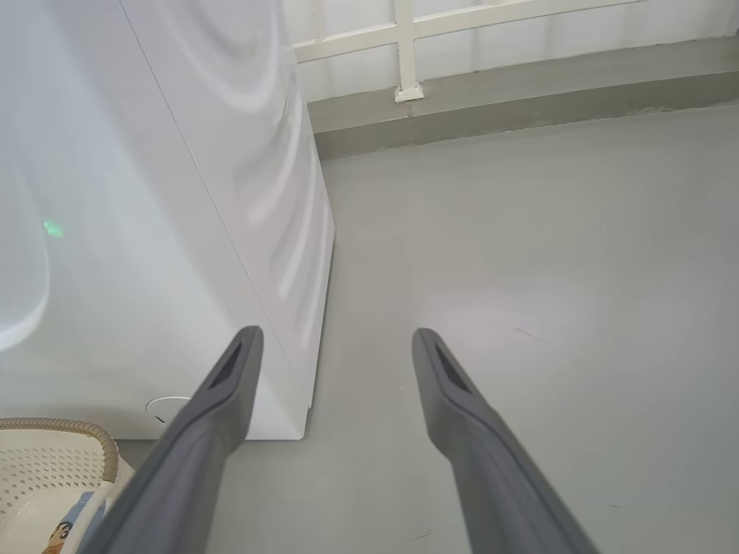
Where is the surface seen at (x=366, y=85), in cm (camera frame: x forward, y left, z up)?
(94.3, 1.0, 48.2)

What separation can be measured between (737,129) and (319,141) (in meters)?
0.819

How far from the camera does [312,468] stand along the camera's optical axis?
398 mm

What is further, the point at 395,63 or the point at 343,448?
the point at 395,63

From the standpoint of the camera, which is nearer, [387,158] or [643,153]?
[643,153]

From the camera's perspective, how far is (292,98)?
18.35 inches

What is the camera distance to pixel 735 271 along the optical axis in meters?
0.514

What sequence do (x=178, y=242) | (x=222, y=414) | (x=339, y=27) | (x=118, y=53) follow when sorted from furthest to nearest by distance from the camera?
(x=339, y=27), (x=178, y=242), (x=118, y=53), (x=222, y=414)

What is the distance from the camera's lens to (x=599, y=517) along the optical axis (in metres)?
0.340

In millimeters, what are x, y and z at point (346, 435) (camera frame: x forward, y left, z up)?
(421, 26, -178)

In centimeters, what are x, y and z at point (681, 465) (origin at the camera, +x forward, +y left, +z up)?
(36.3, -28.3, -17.1)

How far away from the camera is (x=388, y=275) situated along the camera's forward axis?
60.3 cm

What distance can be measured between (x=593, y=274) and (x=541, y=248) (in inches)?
3.18

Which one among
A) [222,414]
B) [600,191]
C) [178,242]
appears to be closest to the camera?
[222,414]

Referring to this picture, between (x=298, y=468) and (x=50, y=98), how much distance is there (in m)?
0.389

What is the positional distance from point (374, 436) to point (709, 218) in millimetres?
585

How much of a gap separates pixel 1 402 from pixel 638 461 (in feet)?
2.173

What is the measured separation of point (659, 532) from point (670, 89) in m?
0.866

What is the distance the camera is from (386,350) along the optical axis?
1.641ft

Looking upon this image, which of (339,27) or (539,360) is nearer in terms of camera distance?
(539,360)

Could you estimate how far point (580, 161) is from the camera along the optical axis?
75.5cm

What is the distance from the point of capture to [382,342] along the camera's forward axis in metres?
0.510

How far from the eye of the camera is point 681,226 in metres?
0.590
